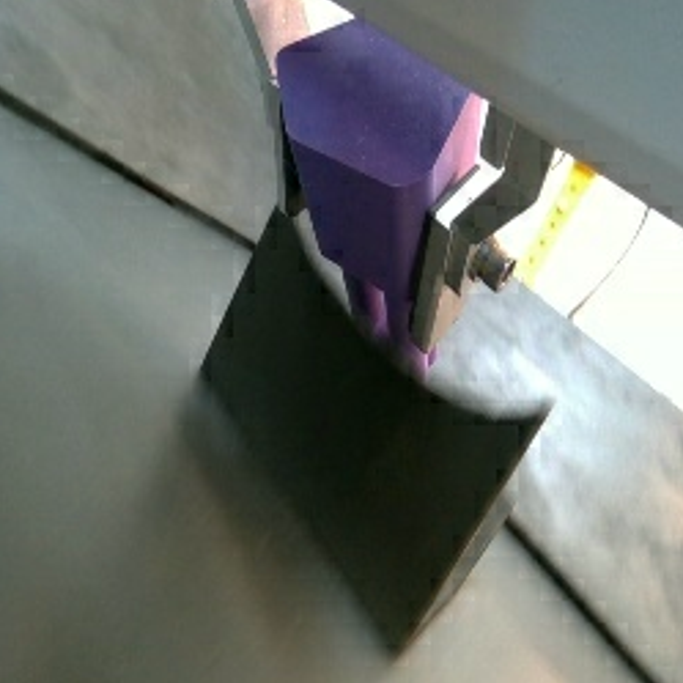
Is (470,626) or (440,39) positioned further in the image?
(470,626)

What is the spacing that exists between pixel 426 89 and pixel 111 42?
328 mm

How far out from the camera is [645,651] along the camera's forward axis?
0.930 ft

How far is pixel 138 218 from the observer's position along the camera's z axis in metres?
0.292

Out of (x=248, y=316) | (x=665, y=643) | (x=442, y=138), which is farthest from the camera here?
(x=665, y=643)

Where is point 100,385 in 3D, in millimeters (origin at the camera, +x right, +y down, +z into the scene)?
(-77, 11, 136)

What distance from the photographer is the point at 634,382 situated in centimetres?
40.8

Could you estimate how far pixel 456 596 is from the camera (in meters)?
0.193

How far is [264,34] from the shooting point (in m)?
0.122

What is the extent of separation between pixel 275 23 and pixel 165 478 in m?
0.105

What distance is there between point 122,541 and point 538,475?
328 mm

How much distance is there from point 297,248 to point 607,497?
0.308 metres

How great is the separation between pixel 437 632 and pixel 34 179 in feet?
0.830

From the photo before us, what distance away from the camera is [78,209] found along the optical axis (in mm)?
230

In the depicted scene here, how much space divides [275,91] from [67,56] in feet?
0.869

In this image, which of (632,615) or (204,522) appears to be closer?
(204,522)

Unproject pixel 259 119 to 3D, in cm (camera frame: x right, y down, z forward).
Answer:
(-9.3, -18.9, 48.5)

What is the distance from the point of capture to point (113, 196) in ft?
0.953

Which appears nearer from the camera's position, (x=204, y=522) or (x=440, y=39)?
(x=440, y=39)

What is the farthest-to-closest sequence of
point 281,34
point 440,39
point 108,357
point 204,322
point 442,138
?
point 204,322 > point 108,357 > point 281,34 > point 442,138 > point 440,39

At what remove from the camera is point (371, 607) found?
0.142 metres

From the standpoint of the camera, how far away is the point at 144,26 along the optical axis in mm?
360

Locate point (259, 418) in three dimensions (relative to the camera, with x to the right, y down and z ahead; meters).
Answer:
(-0.033, 0.023, 0.174)
